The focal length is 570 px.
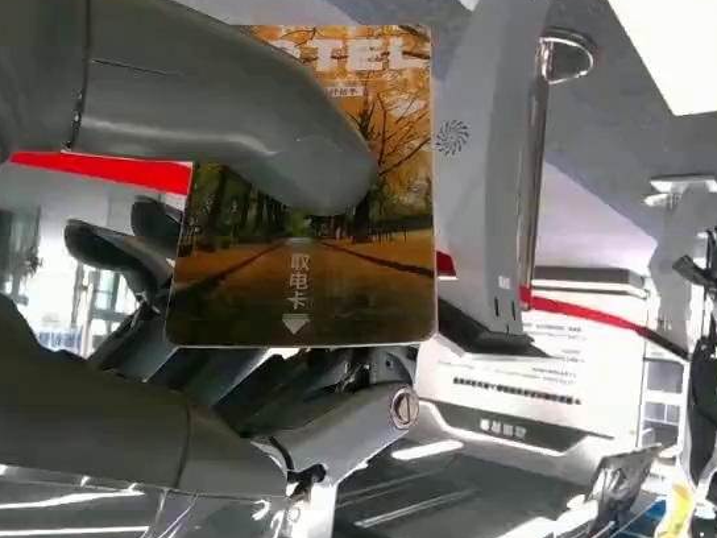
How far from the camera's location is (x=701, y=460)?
1.689m

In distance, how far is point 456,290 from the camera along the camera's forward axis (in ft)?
4.686

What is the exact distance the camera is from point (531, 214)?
2003mm

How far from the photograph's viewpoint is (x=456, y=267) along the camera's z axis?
4.671ft

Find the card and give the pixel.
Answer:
[302, 211]
